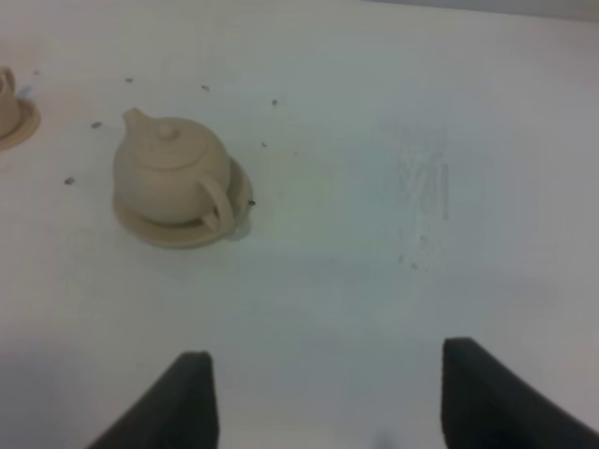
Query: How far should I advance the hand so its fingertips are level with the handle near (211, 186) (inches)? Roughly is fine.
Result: Approx. 12 inches
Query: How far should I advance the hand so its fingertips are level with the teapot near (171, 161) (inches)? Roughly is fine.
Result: Approx. 12 inches
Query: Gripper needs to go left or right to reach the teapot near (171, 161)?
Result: Left
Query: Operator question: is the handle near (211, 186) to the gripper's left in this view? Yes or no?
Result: Yes
